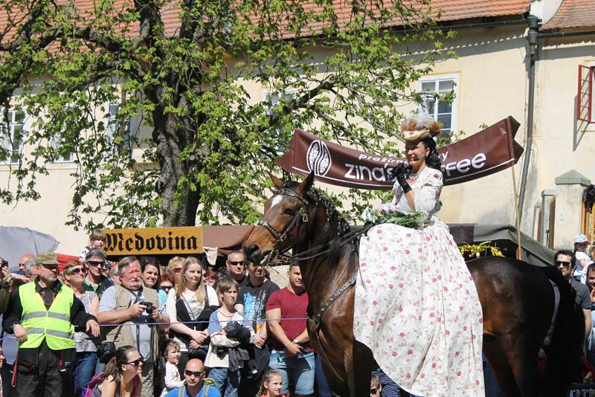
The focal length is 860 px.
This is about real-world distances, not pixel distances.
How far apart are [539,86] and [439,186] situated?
1527 cm

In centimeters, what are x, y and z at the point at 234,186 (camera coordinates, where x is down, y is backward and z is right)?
(-22, -1627, -119)

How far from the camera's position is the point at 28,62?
17.3m

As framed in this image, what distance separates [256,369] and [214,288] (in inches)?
82.7

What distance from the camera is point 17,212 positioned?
28.3m

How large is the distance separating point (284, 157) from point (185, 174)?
6449 millimetres

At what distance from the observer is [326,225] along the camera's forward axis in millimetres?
7602

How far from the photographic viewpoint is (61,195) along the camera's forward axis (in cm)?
2773

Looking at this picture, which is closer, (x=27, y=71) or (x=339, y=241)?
(x=339, y=241)

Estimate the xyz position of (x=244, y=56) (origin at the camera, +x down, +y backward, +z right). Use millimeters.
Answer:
(-3447, -20875, -1287)

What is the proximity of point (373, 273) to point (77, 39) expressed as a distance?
38.7 ft

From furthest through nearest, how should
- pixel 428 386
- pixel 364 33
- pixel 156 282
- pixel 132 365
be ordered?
pixel 364 33 → pixel 156 282 → pixel 132 365 → pixel 428 386

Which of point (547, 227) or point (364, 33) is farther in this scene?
point (547, 227)

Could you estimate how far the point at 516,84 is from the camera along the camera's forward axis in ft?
71.2

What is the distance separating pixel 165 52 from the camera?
16.9 meters

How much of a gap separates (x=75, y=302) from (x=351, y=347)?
11.9 feet

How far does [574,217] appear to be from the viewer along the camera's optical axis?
19.2m

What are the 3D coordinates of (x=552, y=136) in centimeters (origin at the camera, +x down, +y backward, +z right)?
(-154, -2139, 634)

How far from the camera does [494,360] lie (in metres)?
7.77

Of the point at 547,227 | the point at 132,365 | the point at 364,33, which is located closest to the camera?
the point at 132,365

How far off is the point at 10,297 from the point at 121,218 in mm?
9289

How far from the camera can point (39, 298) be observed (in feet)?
30.7

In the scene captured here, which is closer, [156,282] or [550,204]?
[156,282]
